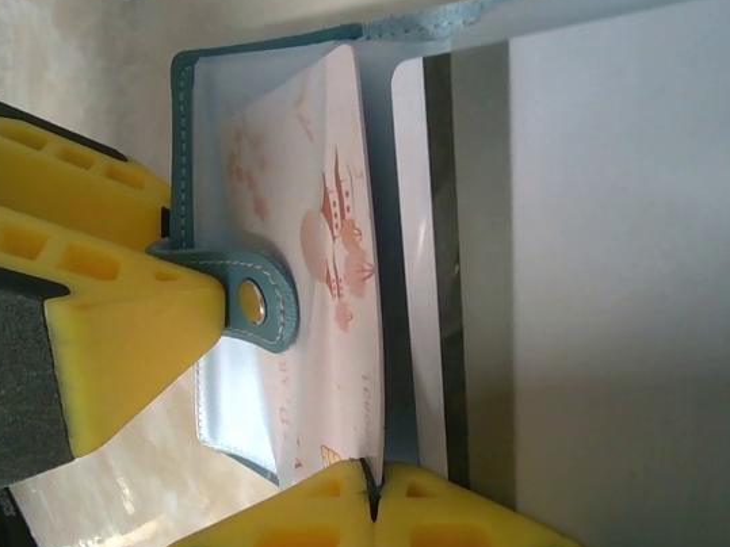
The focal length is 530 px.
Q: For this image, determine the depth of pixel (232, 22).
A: around 12.4 centimetres
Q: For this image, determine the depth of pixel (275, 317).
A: around 10.6 centimetres
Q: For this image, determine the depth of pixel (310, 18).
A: around 10.6 centimetres
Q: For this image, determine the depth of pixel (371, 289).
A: around 8.4 centimetres
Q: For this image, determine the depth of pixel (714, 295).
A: around 5.8 centimetres
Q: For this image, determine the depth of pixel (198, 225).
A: around 12.4 centimetres
